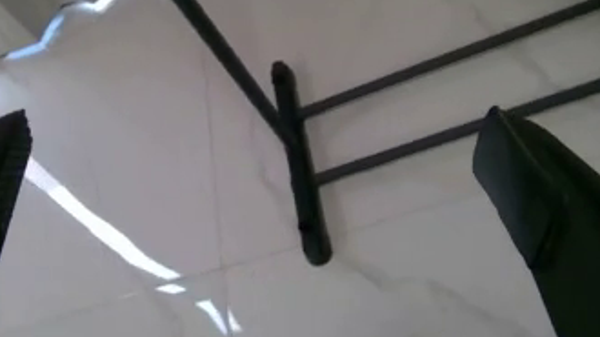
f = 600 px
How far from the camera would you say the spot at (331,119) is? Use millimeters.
The camera is 1049 millimeters from the spot at (331,119).

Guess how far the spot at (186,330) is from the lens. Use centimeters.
95.6 centimeters.

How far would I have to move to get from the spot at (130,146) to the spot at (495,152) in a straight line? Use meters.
Somewhere around 1.051 meters.

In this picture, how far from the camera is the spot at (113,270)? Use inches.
Approximately 41.8 inches.

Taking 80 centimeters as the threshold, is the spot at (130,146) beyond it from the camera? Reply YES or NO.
YES

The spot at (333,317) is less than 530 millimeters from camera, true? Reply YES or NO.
NO

